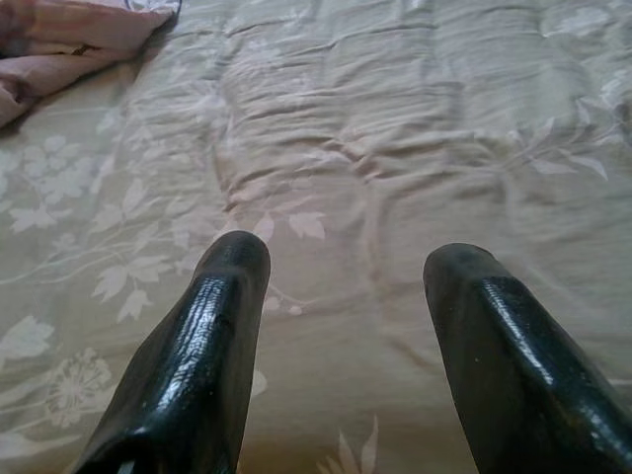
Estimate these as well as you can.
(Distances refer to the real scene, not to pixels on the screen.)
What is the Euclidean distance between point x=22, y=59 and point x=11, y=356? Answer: 16.6in
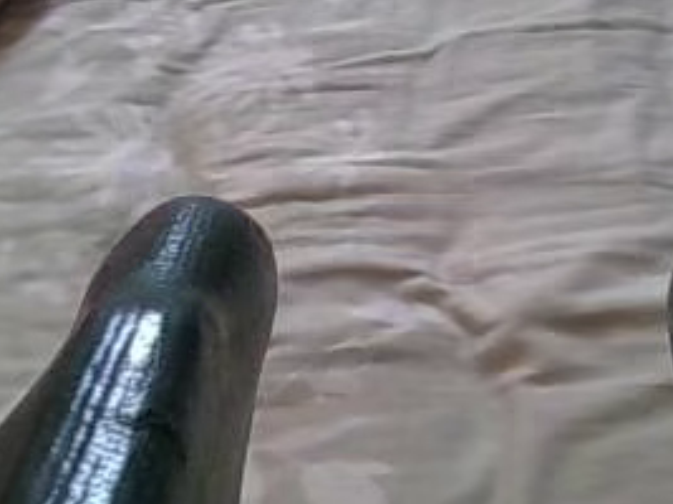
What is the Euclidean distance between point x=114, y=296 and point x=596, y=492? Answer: 13.0in
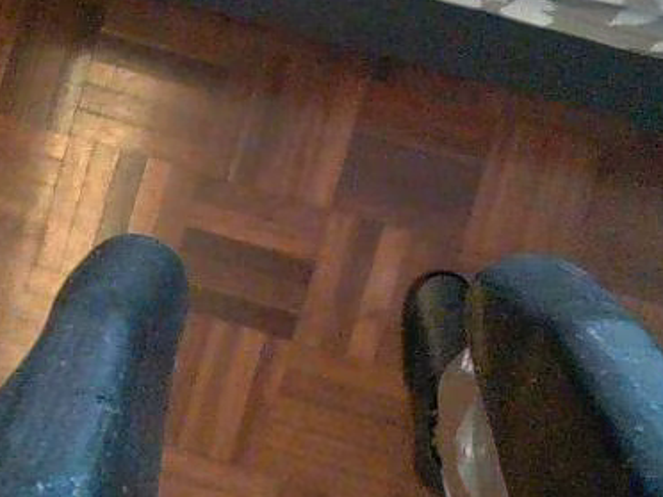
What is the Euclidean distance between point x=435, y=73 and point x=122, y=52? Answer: 11.7in
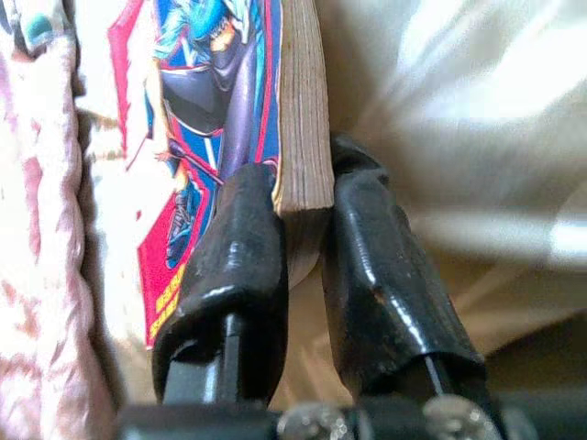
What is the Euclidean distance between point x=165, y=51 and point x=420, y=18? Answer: 4.6in
